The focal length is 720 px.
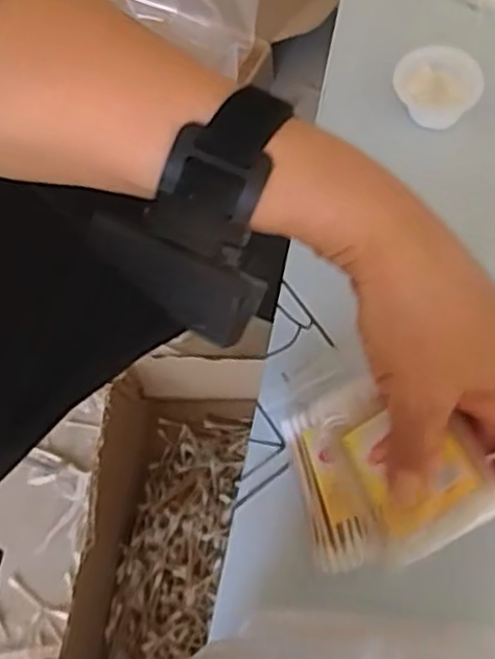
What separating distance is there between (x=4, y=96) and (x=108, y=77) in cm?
3.5

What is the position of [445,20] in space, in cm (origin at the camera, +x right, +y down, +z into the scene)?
(13.8, -21.7, 46.2)

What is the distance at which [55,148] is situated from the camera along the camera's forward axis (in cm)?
26.0

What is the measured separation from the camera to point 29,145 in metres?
0.260

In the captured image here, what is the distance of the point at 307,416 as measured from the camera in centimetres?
36.9

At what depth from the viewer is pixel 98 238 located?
0.958ft

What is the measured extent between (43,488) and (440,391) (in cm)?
66.6

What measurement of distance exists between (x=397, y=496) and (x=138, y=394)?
0.508 m

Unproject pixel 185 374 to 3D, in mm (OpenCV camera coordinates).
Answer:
(-58, 37, 765)

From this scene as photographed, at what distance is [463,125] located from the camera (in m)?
0.428

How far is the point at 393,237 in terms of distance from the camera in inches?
9.58

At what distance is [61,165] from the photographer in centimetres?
26.9

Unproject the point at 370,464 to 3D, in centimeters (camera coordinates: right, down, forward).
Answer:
(5.1, 5.2, 30.9)

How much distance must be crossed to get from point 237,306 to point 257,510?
133 millimetres

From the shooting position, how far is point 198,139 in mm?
248

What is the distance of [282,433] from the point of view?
384 mm

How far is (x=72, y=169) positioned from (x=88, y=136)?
0.068 ft
